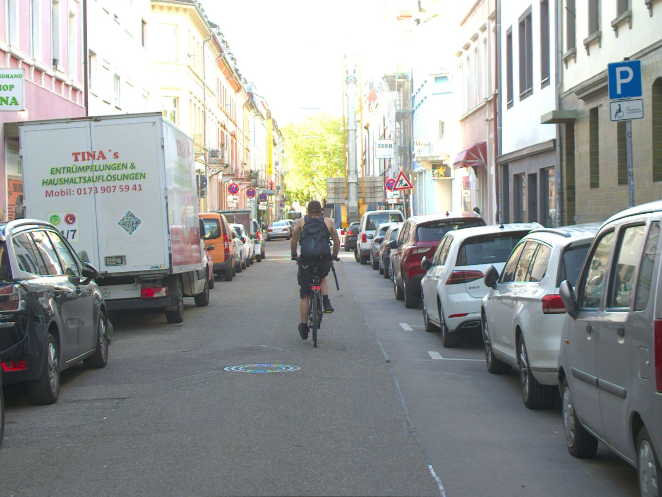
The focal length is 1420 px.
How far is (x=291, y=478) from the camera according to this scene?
8295mm

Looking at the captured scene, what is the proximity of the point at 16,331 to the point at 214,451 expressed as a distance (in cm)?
322

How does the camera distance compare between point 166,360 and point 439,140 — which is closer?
point 166,360

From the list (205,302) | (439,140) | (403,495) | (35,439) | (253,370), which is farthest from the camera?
(439,140)

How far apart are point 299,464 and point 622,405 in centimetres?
215

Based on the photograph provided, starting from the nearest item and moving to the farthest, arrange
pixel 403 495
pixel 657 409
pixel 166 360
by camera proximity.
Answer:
pixel 657 409 < pixel 403 495 < pixel 166 360

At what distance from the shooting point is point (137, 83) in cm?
4736

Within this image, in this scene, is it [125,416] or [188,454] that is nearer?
[188,454]

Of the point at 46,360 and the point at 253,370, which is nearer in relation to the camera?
the point at 46,360

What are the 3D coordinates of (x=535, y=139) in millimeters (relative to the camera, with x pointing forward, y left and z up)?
(37688, -5426, 2870)

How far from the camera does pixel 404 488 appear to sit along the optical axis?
8026 mm

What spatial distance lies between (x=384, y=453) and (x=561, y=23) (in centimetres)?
2488

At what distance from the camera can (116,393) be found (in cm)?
1273

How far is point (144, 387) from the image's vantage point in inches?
517

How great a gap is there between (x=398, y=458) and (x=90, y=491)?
6.75 feet

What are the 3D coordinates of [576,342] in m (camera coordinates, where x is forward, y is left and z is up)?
(8.96, -1.55, -0.59)

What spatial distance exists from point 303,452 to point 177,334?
10738 millimetres

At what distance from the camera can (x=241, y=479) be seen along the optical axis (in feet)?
26.9

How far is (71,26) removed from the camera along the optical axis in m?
35.6

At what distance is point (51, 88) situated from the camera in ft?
106

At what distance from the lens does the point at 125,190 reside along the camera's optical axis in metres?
21.0

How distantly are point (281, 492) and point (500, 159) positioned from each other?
37.7 metres

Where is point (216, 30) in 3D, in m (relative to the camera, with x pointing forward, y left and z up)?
(78.48, 6.37, 12.01)
